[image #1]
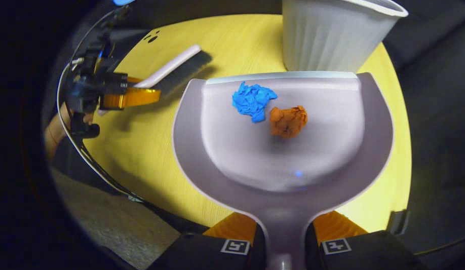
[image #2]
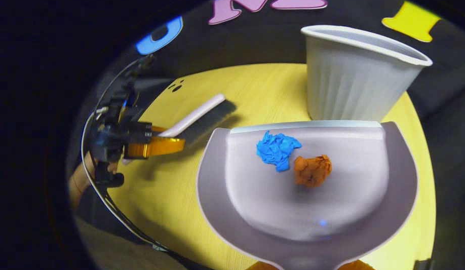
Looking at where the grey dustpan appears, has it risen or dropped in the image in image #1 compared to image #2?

risen

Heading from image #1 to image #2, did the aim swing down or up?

up

